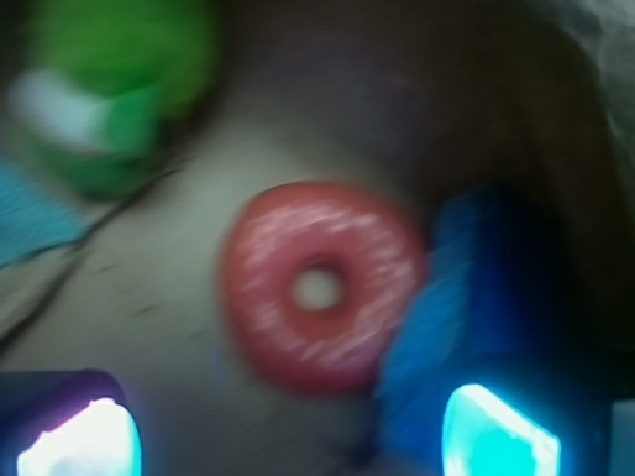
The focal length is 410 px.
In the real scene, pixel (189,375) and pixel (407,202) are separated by 76 mm, point to point.
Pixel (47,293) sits 98 mm from the camera.
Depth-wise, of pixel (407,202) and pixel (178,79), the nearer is pixel (178,79).
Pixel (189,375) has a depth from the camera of 104 mm.
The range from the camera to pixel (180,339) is 105 mm.
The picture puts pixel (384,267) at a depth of 101 mm.
